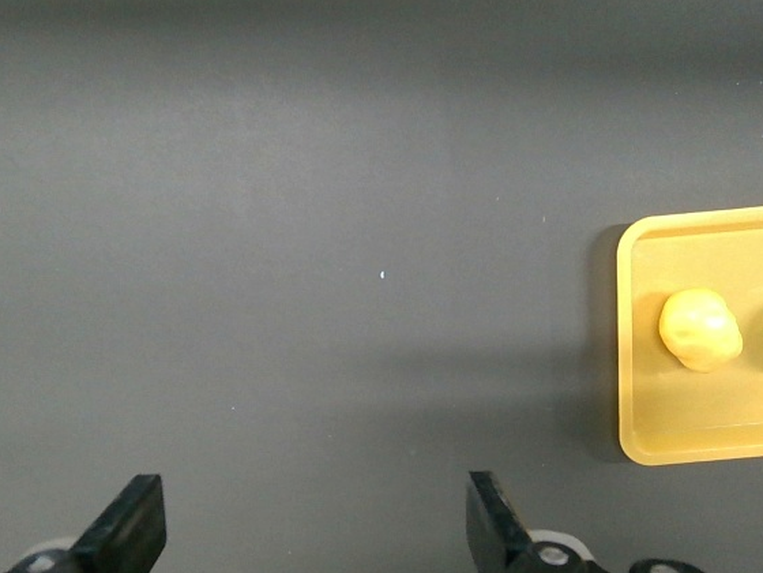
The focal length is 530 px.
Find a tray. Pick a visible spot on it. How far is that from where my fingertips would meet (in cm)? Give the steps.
Where the fingertips would meet: at (317, 508), depth ≈ 16.4 cm
Tray: at (680, 415), depth ≈ 57.8 cm
Forward = object depth - fingertip depth = 57.8 - 16.4 = 41.4 cm
Right of the fingertips ≈ 37.5 cm
Down from the fingertips ≈ 5.5 cm
Straight-line distance = √(forward² + right² + down²) = √(41.4² + 37.5² + 5.5²) = 56.1 cm
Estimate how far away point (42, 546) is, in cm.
60.8
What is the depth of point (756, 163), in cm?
54.3
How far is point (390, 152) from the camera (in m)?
0.54
